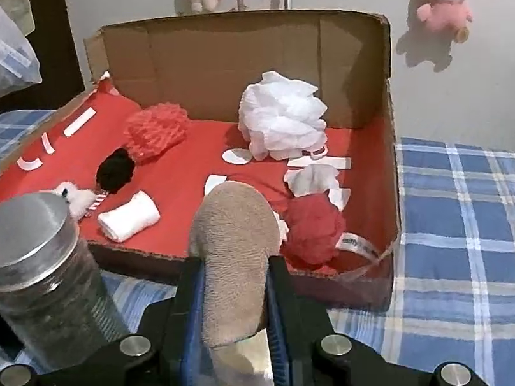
If I pad the canvas so the small white roll @ (119,223) ends up centred, which side needs no padding, right or left?
Answer: Right.
Were the photo printed and hung upside down on a wall, which of the white tissue @ (278,111) or the small white roll @ (119,223) would be seen nearer the floor?
Answer: The white tissue.
Dragging the mouse pointer from the white tissue @ (278,111) to the small white roll @ (119,223) in this image, which way would it move, left or right?
Answer: Left.
